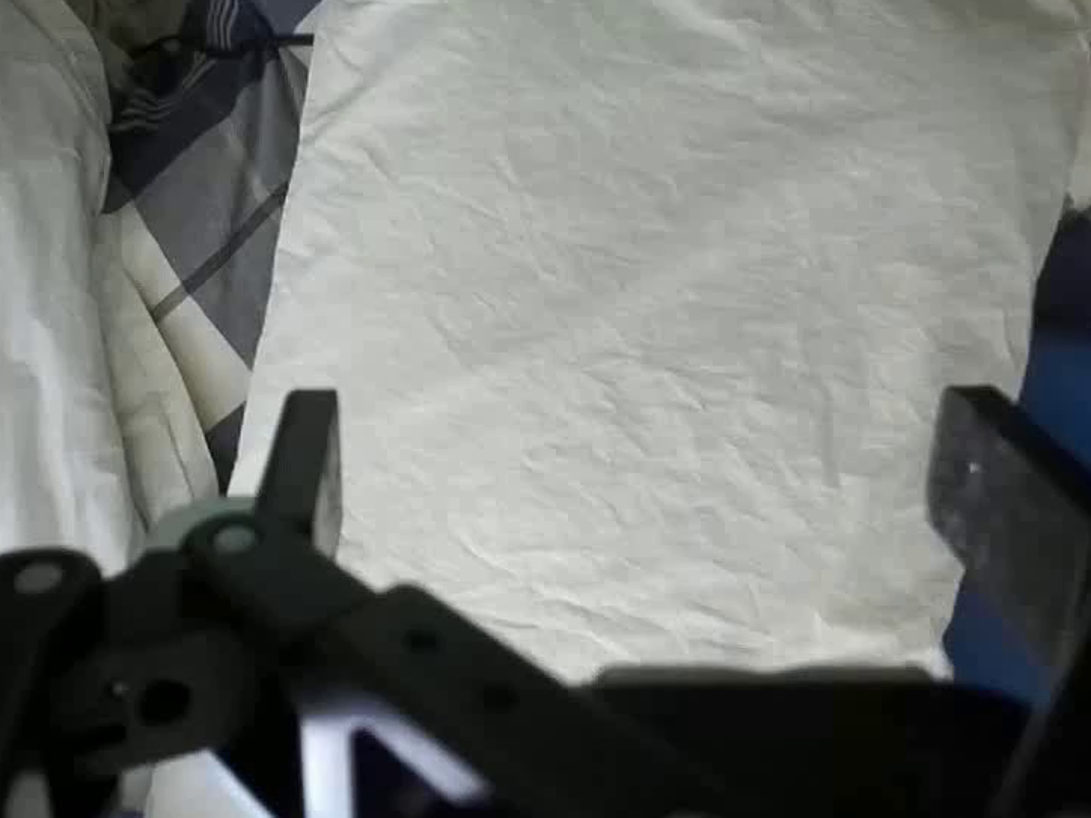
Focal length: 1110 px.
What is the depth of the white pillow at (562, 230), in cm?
60.3
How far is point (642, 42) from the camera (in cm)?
58.9
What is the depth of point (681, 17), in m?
0.588
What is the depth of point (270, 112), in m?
0.680
